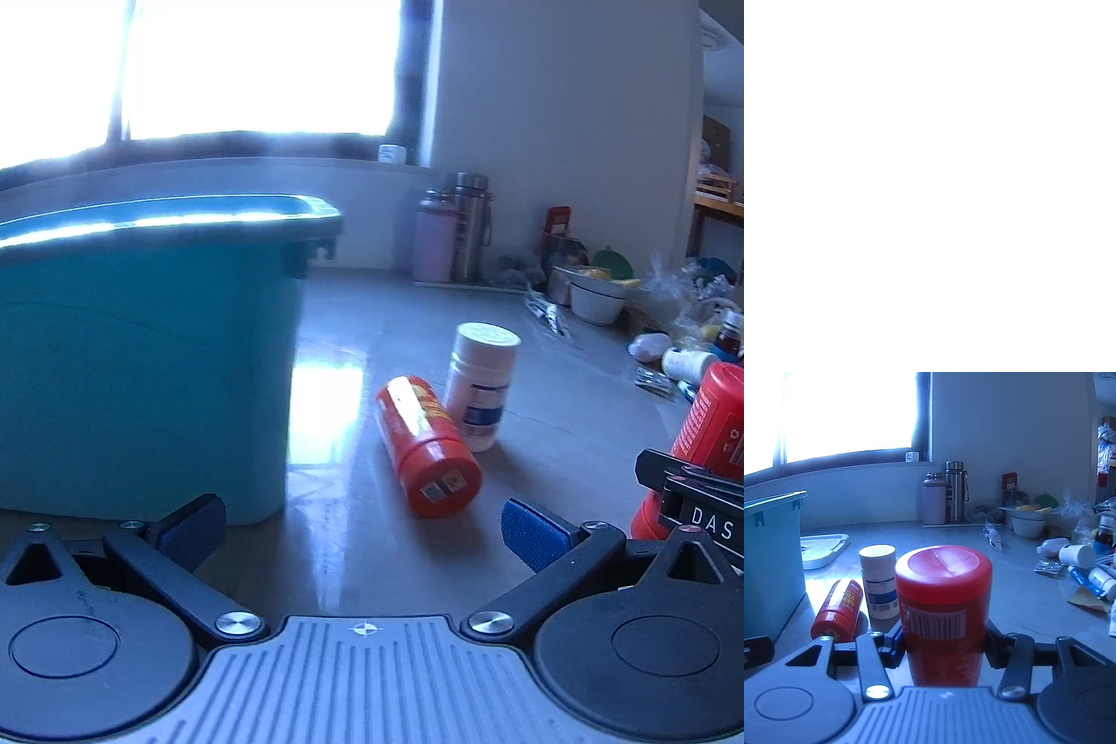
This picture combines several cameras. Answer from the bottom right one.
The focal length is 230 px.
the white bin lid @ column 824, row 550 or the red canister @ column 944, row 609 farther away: The white bin lid
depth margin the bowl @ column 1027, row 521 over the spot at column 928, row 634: 55.6 cm
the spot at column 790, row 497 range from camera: 27.2 cm
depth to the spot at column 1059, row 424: 82.6 cm
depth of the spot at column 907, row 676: 20.8 cm
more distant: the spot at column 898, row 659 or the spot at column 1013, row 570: The spot at column 1013, row 570
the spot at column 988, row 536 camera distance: 63.8 cm
